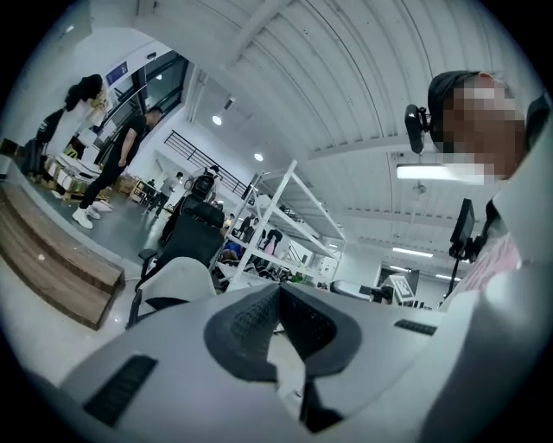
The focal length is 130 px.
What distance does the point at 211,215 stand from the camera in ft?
4.005

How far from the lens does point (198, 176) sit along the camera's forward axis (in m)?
1.865

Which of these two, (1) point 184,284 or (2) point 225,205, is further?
(2) point 225,205

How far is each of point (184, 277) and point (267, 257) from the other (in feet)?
2.237

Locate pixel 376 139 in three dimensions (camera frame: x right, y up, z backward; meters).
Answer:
(1.294, 1.048, -1.303)

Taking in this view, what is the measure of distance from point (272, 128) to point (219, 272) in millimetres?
2141

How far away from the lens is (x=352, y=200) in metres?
2.836

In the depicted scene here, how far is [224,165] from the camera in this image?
639.6cm

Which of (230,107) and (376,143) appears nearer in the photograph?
(376,143)

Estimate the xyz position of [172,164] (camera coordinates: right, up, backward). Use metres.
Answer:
(-5.072, 2.639, -4.991)

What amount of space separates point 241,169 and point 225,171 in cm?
92.8

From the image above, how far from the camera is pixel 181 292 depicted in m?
0.623

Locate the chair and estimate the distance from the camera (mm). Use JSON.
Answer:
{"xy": [178, 277], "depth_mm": 618}

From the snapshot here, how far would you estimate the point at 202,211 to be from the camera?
1.177 meters

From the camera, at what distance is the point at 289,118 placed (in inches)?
65.82

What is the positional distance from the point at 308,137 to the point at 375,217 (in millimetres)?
2344

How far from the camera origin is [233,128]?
17.242 feet

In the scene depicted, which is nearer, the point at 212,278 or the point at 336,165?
the point at 212,278
